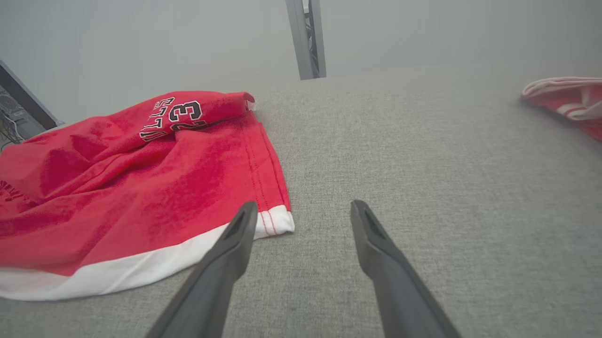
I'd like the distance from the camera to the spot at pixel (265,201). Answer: Roughly 15.6 cm
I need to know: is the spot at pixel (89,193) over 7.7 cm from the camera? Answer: Yep
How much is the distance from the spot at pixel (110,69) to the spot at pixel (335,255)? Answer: Roughly 82.2 cm
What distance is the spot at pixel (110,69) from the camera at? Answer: Roughly 63.7 cm
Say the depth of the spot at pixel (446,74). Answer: Roughly 26.4 cm
